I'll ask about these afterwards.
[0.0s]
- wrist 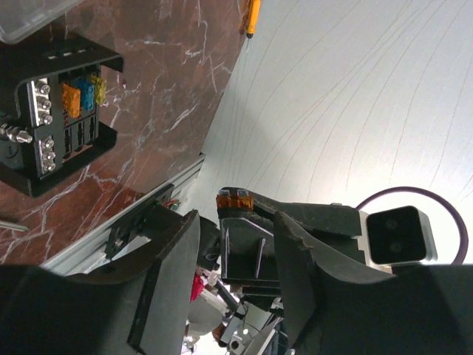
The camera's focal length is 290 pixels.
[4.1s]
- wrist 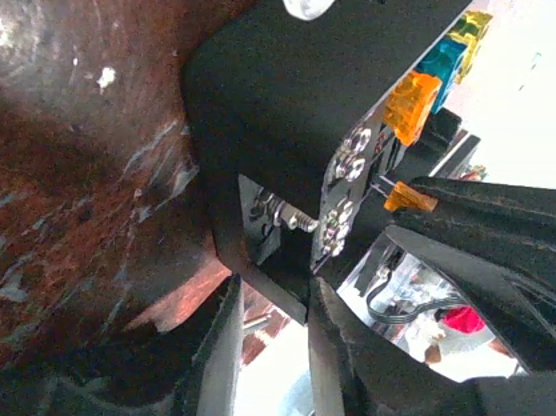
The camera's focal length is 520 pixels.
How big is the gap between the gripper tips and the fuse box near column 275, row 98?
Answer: 7.5 centimetres.
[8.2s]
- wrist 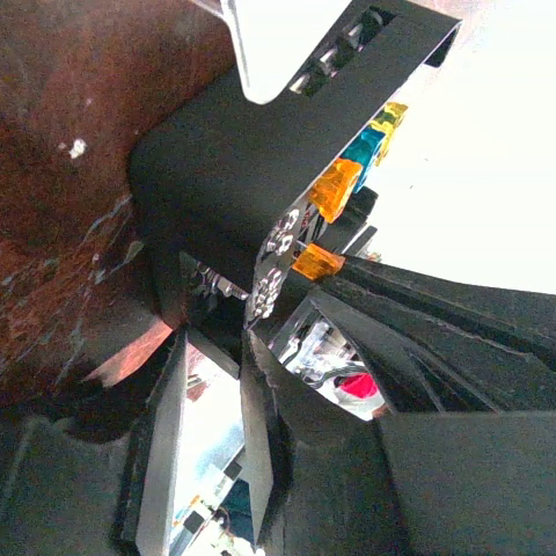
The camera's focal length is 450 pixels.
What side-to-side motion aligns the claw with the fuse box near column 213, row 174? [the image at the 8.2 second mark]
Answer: Right: 0.6 centimetres.
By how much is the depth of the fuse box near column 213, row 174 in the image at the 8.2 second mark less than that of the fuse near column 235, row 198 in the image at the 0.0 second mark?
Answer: 6.4 centimetres.
